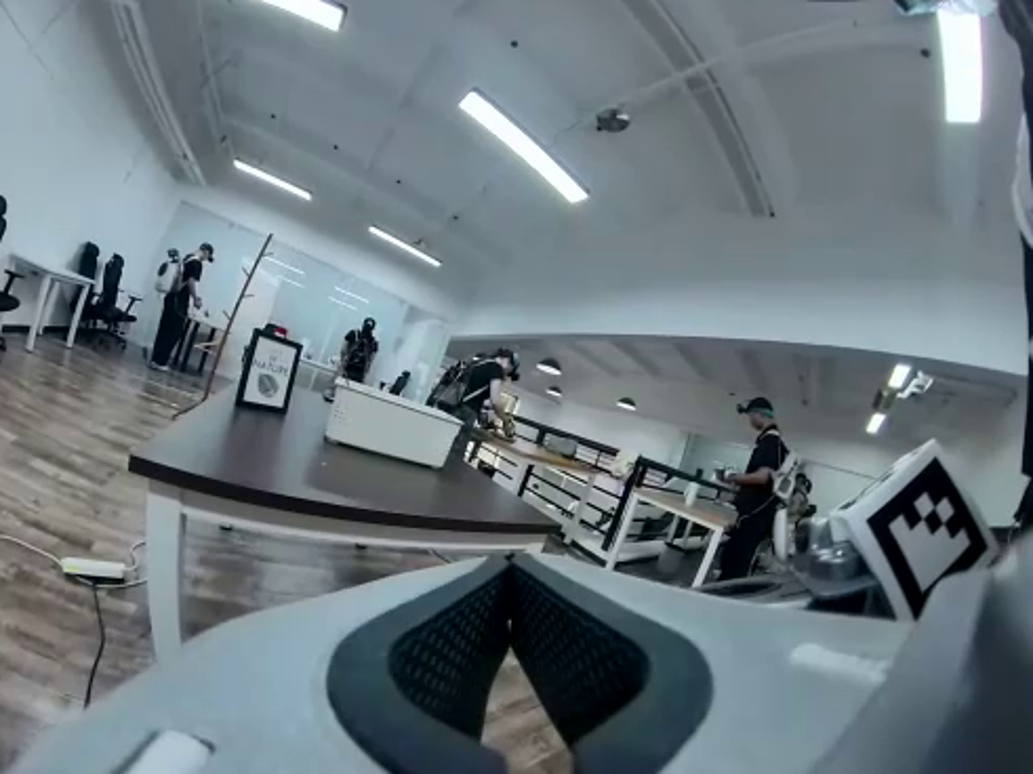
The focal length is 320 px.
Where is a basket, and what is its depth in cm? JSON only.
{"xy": [396, 423], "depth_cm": 78.6}
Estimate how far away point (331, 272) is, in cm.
467.2
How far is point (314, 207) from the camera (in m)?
4.349
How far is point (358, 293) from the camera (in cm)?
495.7
